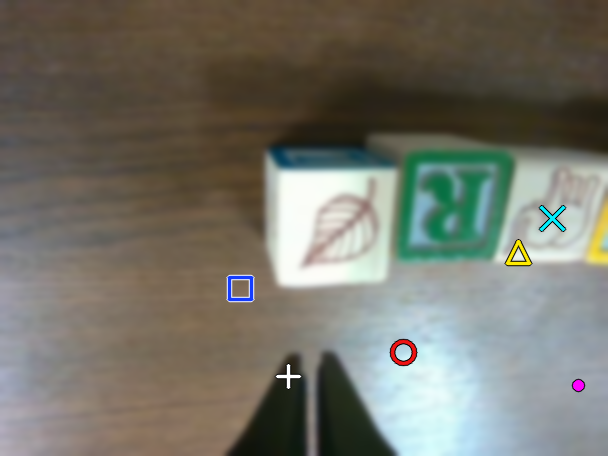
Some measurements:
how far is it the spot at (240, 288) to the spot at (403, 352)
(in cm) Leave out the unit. 6.9
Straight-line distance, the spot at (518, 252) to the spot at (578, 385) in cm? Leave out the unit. 11.3
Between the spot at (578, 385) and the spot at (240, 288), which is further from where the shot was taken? spot at (578, 385)
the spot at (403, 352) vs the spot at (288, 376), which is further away spot at (403, 352)
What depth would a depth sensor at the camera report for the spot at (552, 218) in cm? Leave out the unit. 11.1
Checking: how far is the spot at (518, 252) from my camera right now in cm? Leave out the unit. 11.3
